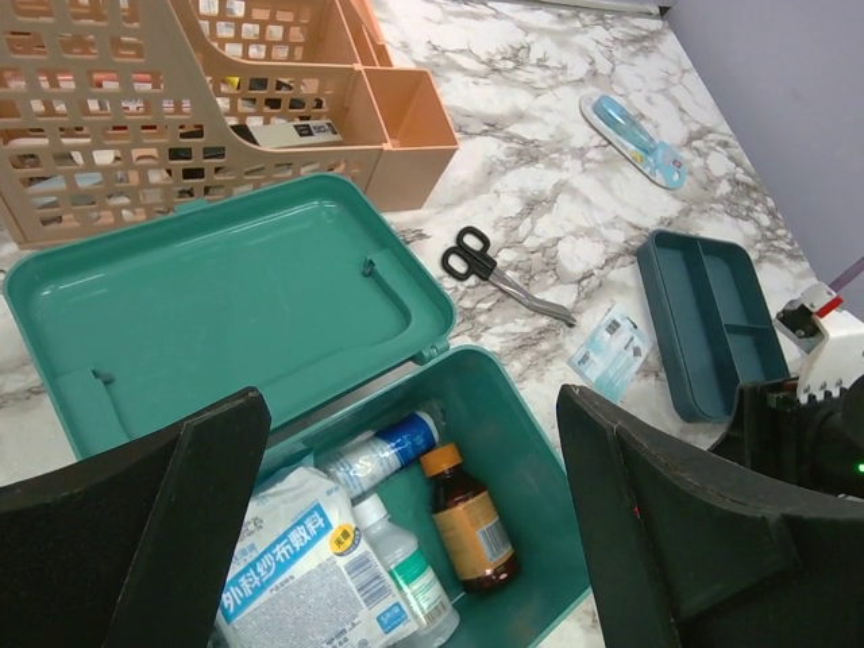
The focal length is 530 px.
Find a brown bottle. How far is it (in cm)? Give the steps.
Position in the image: (483, 559)
Edges: (436, 449), (496, 586)
Apparent size = √((496 - 436)² + (586 - 449)²) = 150 px
Real size ≈ 9.9 cm
Distance = focal length · real size / apparent size = 530 · 9.9 / 150 = 35.0 cm
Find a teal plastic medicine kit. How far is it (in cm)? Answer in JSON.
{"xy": [284, 289], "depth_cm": 34.0}
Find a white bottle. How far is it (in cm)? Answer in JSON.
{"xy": [394, 546], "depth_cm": 33.7}
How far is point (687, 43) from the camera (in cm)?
85.1
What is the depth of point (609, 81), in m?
0.71
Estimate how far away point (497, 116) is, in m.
0.59
